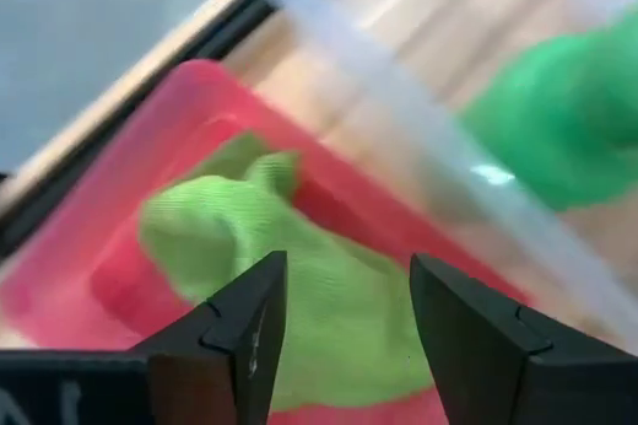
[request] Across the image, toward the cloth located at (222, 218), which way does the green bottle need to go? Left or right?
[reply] left
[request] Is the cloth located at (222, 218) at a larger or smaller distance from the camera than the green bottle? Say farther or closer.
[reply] farther
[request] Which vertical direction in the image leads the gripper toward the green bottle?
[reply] up
